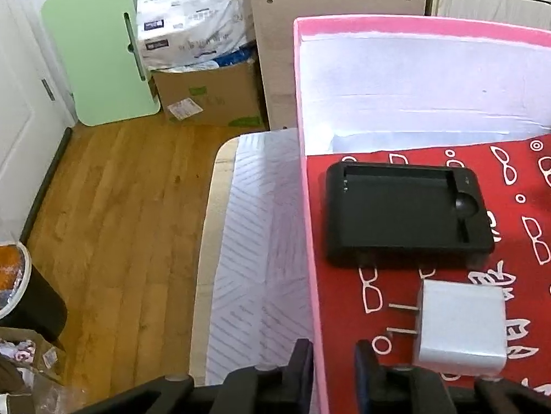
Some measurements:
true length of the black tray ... 0.089 meters
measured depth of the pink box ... 0.230 meters
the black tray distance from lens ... 0.212 meters
